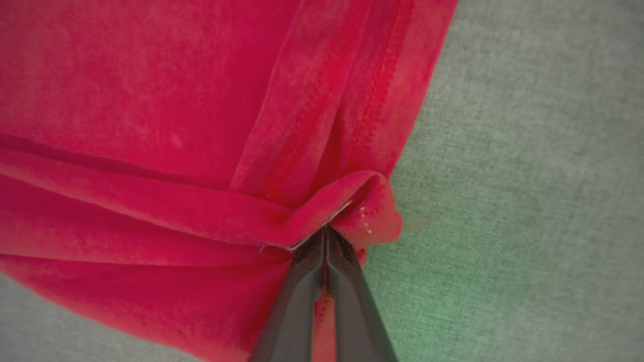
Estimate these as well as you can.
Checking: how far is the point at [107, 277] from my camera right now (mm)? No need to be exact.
81 mm
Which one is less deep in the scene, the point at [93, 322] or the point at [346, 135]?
The point at [346, 135]
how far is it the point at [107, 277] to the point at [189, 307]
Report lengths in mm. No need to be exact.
31 mm
